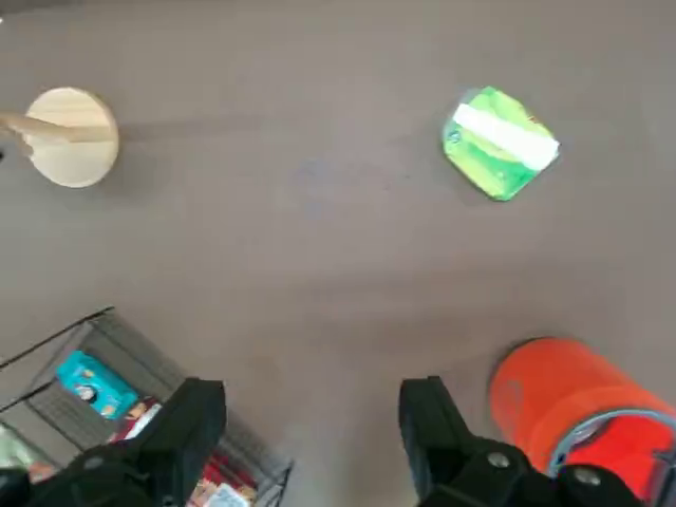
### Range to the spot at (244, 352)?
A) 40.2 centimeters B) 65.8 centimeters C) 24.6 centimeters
B

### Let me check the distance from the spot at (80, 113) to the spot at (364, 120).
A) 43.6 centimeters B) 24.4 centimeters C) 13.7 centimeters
A

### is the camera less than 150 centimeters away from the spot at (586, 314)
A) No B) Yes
B

